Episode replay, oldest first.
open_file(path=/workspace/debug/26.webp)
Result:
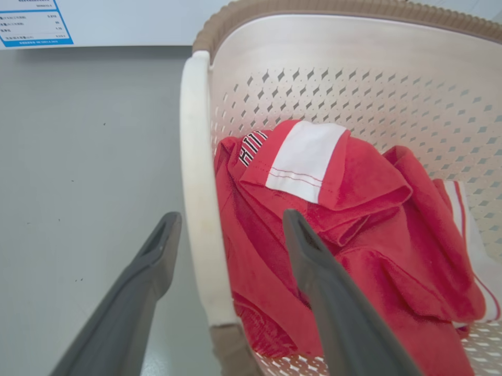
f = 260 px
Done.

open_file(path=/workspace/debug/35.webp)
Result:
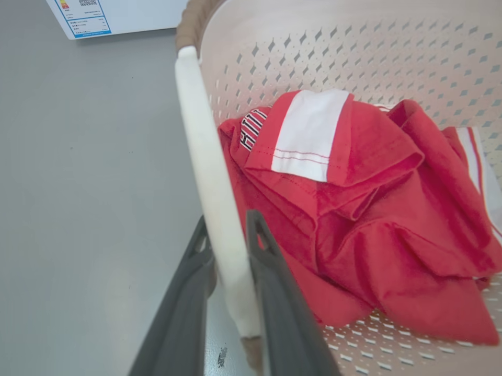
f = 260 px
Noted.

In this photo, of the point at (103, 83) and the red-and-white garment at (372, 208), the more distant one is the point at (103, 83).
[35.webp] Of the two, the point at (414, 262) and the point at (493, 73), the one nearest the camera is the point at (414, 262).
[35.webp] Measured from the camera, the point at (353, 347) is 0.147 m away.
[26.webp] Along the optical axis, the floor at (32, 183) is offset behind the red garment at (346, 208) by 0.049 m.
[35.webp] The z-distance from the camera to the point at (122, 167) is 0.244 m.
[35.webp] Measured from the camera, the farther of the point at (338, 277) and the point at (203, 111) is the point at (338, 277).
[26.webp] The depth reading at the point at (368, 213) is 0.177 m.
